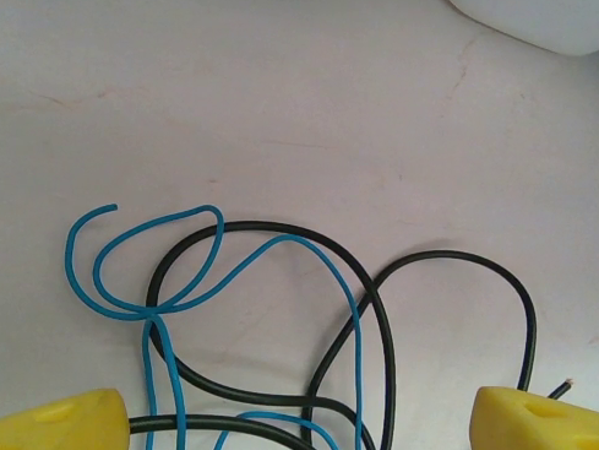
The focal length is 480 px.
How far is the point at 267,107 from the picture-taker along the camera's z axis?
175mm

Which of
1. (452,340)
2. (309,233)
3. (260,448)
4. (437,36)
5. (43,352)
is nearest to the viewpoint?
(43,352)

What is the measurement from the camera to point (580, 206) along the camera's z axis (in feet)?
0.855

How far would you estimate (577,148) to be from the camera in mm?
270

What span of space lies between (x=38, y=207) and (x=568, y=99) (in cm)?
27.5

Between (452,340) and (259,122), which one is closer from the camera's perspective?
(259,122)

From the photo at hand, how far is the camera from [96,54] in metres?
0.148

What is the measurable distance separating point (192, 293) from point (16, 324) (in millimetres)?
48

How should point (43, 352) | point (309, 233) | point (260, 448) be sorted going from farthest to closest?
point (309, 233) → point (260, 448) → point (43, 352)

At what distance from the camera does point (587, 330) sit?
24.4cm

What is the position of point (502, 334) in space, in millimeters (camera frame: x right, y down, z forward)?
(90, 48, 213)

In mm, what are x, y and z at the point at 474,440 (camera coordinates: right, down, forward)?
(34, 42, 93)

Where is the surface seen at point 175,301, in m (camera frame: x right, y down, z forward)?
(-0.037, 0.022, 0.141)

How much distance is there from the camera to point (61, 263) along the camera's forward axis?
132 millimetres

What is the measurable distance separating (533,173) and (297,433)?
177mm

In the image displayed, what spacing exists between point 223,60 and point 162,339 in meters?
0.098

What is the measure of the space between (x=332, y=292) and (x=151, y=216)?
2.71 inches

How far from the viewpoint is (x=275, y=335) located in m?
0.159

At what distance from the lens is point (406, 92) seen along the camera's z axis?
0.694 ft

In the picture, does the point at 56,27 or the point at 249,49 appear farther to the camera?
the point at 249,49

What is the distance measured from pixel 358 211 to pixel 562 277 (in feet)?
0.415

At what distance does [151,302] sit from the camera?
0.139m

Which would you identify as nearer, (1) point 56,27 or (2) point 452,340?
(1) point 56,27
